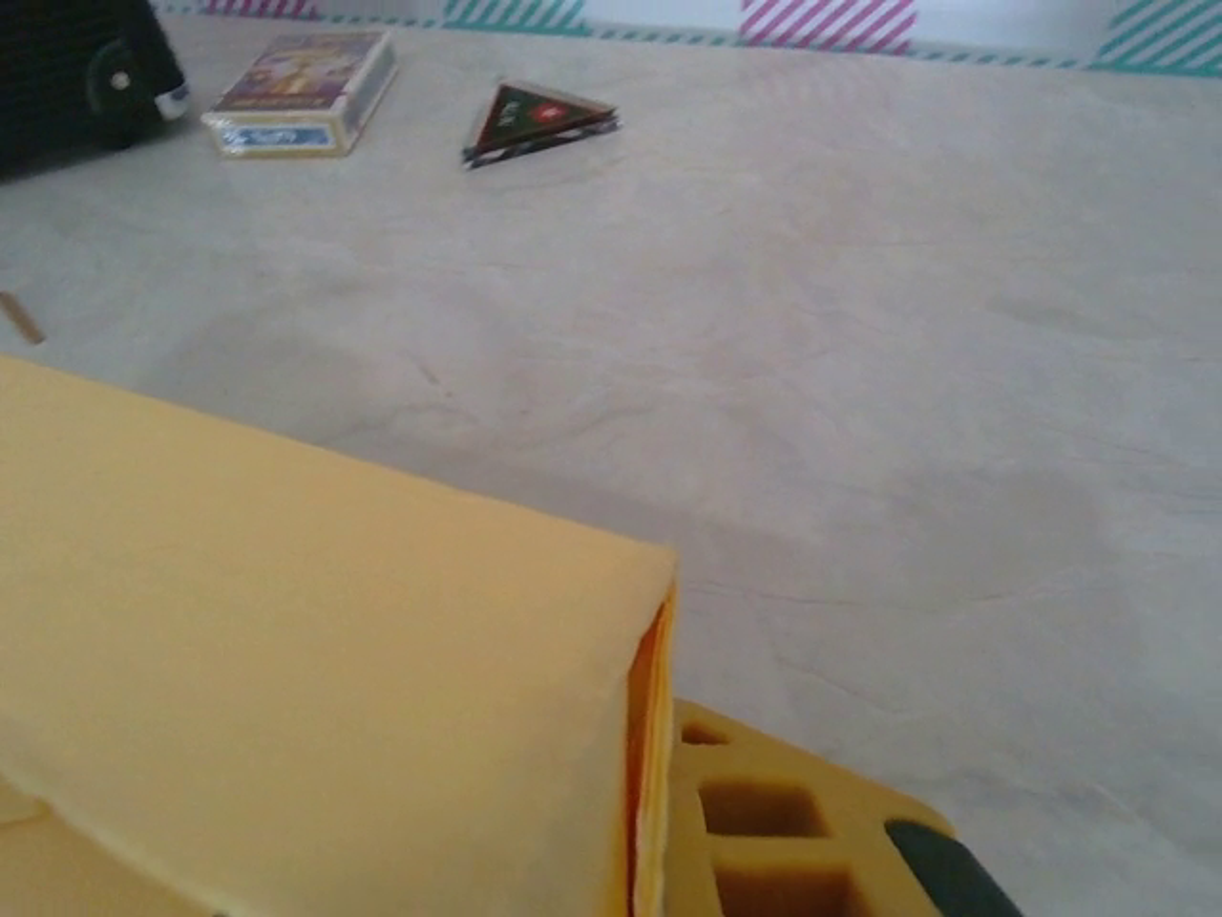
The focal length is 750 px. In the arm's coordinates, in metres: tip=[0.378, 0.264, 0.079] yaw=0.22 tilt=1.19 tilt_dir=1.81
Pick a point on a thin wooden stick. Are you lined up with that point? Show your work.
Thin wooden stick: at (35, 333)
Going straight down, the gripper lands at: (629, 874)
Error right in the image ≈ -0.200 m
Error up in the image ≈ 0.168 m
Image right, in the arm's axes = (cos(yaw), sin(yaw)) = (cos(0.22), sin(0.22)) = (0.976, 0.218)
Image up, in the arm's axes = (-sin(yaw), cos(yaw)) = (-0.218, 0.976)
Move = error right × image right + error up × image up = -0.200 × (0.976, 0.218) + 0.168 × (-0.218, 0.976) = (-0.232, 0.120) m
New position = tip + move = (0.378, 0.264) + (-0.232, 0.120) = (0.146, 0.384) m
Distance to move = √((-0.232)² + 0.120²) = 0.261 m
Lined up (within 0.02 m)? 0.261 ≥ 0.02, so no
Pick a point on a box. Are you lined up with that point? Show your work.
Box: at (312, 90)
Going straight down, the gripper lands at: (629, 874)
Error right in the image ≈ -0.129 m
Error up in the image ≈ 0.301 m
Image right, in the arm's axes = (cos(yaw), sin(yaw)) = (cos(0.22), sin(0.22)) = (0.976, 0.218)
Image up, in the arm's axes = (-sin(yaw), cos(yaw)) = (-0.218, 0.976)
Move = error right × image right + error up × image up = -0.129 × (0.976, 0.218) + 0.301 × (-0.218, 0.976) = (-0.192, 0.266) m
New position = tip + move = (0.378, 0.264) + (-0.192, 0.266) = (0.186, 0.530) m
Distance to move = √((-0.192)² + 0.266²) = 0.328 m
Lined up (within 0.02 m)? 0.328 ≥ 0.02, so no
